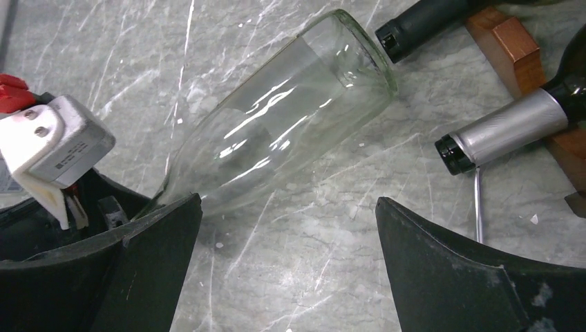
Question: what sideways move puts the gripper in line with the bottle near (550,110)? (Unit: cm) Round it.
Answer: right by 15

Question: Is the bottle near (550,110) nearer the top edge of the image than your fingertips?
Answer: yes

